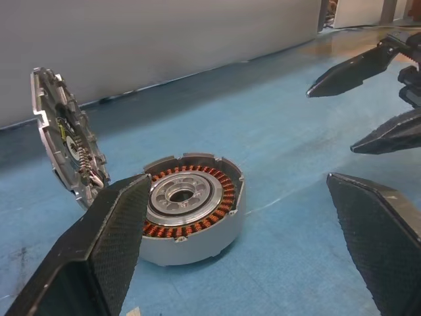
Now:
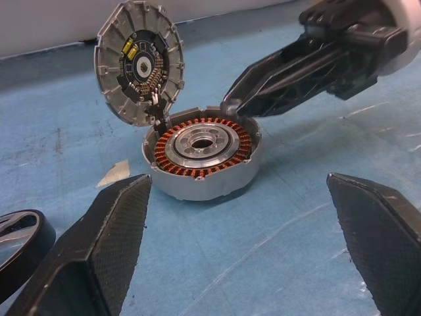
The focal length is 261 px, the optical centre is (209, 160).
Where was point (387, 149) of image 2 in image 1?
out of view
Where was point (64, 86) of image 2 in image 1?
[37, 173]
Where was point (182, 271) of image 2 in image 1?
out of view
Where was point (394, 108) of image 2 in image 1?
out of view
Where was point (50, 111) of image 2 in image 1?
[14, 216]
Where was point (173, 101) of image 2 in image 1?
moved
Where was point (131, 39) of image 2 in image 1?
moved
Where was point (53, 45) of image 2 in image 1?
[25, 120]
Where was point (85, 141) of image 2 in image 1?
hidden
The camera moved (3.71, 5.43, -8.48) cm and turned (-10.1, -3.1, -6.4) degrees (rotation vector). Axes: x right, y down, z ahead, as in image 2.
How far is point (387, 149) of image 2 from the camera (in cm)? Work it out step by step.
Same point in image 1: out of view, so can't triangulate
Depth ≈ 21.1 cm
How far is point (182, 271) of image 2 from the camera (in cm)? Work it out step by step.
Same point in image 1: out of view, so can't triangulate
Depth ≈ 15.2 cm
